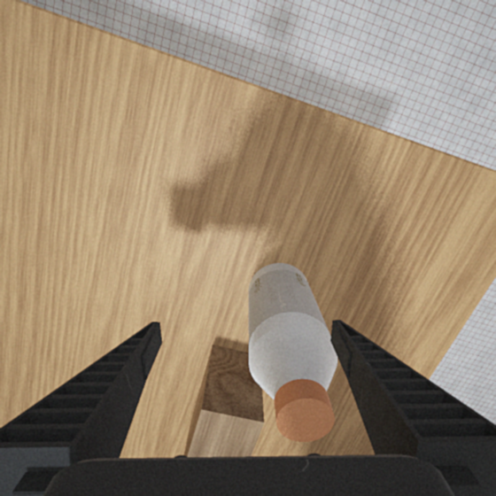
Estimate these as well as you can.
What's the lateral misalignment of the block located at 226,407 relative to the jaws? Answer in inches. Left: 0.6 inches.
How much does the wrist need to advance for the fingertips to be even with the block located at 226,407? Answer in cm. 5.0 centimeters.
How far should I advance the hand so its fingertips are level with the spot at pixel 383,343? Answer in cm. 12.1 centimeters.
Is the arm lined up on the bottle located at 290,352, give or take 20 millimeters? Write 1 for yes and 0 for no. 0
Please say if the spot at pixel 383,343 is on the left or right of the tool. Right.
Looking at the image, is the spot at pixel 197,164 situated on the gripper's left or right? Left.
